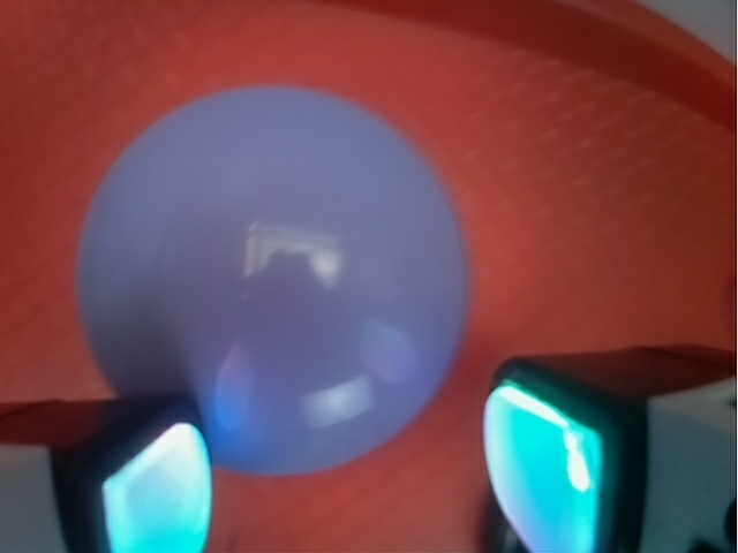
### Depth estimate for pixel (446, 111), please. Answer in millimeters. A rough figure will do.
108 mm

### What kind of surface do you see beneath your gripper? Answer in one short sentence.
It is a red, lightly textured surface with a curved raised rim, like the inside of a round container.

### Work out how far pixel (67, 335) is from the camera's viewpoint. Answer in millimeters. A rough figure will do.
99 mm

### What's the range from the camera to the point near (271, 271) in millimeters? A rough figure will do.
101 mm

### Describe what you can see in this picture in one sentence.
A shiny bluish-purple ball-like object rests on a red surface with a curved rim, with two gripper fingers with glowing cyan tips reaching in from the bottom corners.

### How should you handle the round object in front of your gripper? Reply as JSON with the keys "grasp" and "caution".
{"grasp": "close both fingers evenly on opposite sides, around its widest part", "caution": "its smooth, rounded surface could slip or roll, so close slowly and keep the grip centred"}

